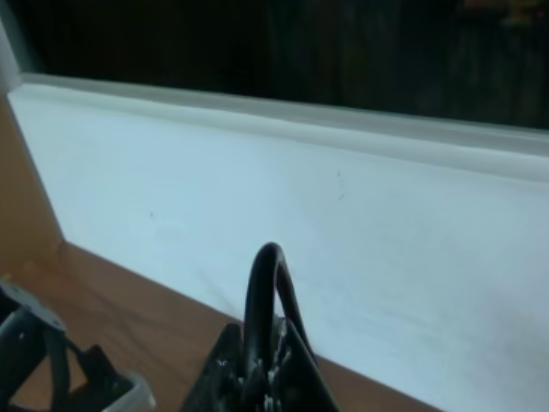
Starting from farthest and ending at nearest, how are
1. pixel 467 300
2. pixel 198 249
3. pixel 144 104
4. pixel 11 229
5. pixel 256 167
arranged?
pixel 11 229 > pixel 198 249 > pixel 144 104 > pixel 256 167 > pixel 467 300

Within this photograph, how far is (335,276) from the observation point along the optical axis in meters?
0.63

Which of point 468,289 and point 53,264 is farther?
point 53,264

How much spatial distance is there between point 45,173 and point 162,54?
0.40 metres

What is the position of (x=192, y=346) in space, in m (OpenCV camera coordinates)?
(-0.134, 0.227, 0.784)

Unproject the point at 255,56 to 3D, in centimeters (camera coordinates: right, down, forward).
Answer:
(-2.9, -21.4, 68.8)

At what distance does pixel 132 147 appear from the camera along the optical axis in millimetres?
749

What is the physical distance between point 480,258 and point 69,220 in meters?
0.83

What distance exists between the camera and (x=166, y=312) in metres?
0.85

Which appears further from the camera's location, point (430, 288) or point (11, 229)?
point (11, 229)

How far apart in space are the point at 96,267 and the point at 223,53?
0.54 meters

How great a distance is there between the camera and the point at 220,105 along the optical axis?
2.068ft

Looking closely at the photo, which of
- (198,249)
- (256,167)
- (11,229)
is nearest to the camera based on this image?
(256,167)

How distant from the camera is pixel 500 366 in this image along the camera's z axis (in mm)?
557

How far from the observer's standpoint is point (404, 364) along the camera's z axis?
2.110 ft

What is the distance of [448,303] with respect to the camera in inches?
21.73

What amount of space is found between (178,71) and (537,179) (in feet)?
1.78

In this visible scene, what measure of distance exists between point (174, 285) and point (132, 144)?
284 mm

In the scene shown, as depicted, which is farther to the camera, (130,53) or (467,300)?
(130,53)

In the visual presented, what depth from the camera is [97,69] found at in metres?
0.86

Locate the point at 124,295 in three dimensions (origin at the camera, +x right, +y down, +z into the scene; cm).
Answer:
(-28.4, 17.0, 90.6)

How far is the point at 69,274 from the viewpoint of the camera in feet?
3.21

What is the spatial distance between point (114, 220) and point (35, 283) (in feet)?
0.78
